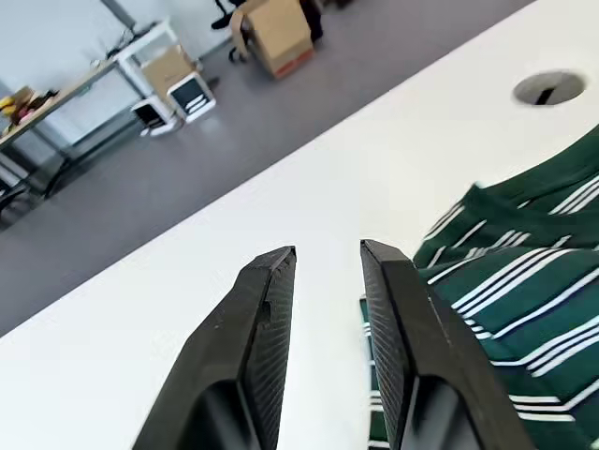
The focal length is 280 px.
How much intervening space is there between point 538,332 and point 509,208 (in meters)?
0.100

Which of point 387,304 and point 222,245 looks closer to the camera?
point 387,304

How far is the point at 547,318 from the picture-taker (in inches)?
6.44

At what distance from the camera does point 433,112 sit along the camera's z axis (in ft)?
1.059

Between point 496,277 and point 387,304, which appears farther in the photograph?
point 496,277

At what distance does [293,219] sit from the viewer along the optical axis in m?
0.316

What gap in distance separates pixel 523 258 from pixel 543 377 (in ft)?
0.229

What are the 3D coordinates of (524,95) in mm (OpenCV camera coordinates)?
(218, -146, 285)

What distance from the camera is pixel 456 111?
1.014ft

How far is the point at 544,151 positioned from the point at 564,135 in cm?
2.5

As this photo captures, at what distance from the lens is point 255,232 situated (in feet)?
1.079

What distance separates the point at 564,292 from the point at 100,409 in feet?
1.270

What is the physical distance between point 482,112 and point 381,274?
30.7 cm

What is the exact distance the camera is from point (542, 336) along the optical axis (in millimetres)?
162

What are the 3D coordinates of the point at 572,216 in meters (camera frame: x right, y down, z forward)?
(0.186, -0.017, 0.199)

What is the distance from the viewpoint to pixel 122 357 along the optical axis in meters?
0.299

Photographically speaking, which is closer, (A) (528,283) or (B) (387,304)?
(B) (387,304)

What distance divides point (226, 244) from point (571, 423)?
0.318 metres

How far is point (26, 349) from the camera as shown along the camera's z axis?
1.251ft

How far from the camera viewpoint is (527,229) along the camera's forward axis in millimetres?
208

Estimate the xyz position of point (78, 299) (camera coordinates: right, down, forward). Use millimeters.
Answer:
(-332, 85, 408)

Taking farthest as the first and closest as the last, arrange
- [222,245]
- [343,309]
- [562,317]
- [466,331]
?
[222,245]
[343,309]
[562,317]
[466,331]

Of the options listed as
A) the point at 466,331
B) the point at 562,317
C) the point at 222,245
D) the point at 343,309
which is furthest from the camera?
the point at 222,245
